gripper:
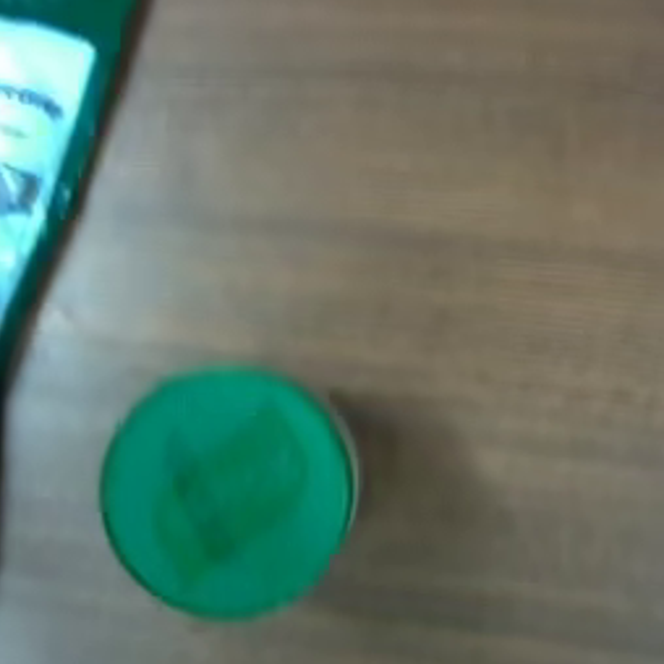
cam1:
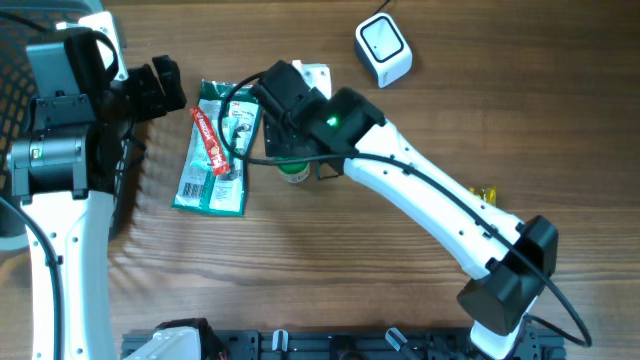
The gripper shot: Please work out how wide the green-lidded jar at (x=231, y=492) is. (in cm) 6.5 centimetres
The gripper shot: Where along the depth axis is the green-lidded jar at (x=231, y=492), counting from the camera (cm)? 21.8 centimetres
